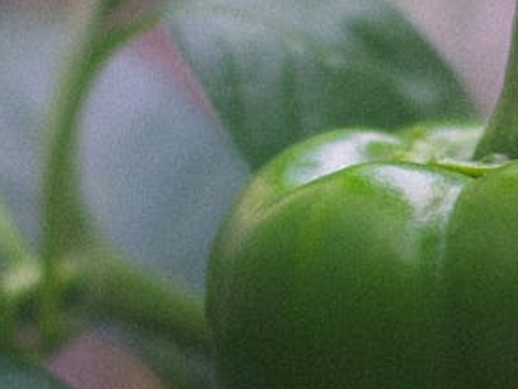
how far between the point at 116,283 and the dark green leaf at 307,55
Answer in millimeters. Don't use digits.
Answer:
Sixty millimetres.
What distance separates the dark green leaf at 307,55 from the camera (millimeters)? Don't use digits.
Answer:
Two hundred ninety-eight millimetres.
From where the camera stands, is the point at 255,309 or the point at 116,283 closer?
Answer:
The point at 255,309.
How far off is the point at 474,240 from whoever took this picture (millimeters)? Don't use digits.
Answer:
Two hundred fifty millimetres.
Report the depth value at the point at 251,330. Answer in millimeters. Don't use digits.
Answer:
Two hundred sixty millimetres.
